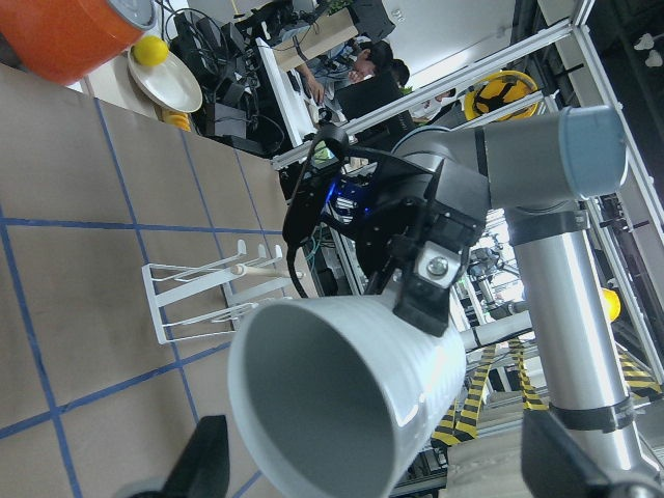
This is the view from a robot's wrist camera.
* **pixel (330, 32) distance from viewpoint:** 85.7 inches
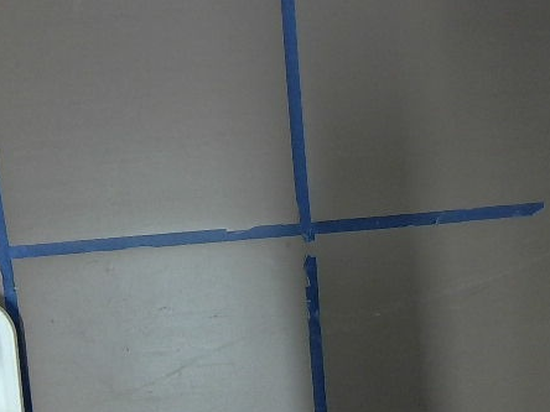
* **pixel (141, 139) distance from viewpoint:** 17.6 inches
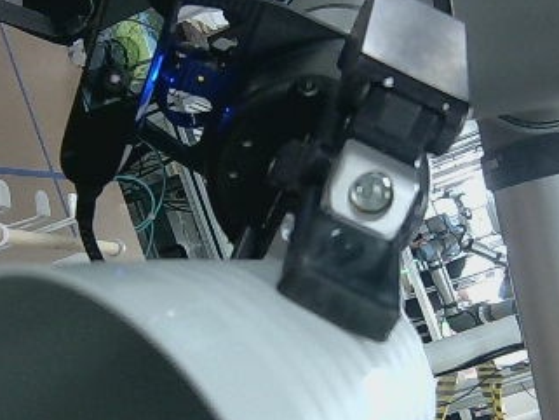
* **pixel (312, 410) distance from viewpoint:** 4.7 inches
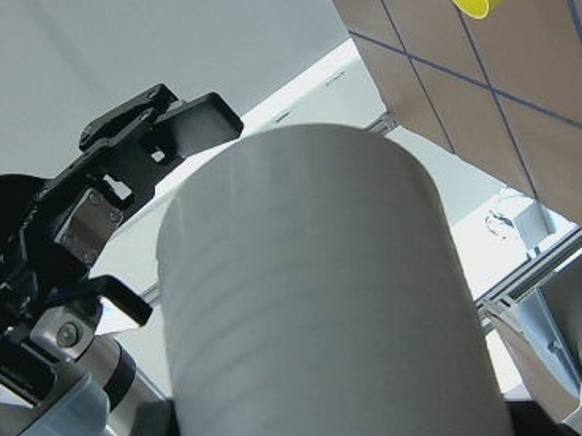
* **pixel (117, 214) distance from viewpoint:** 12.7 inches
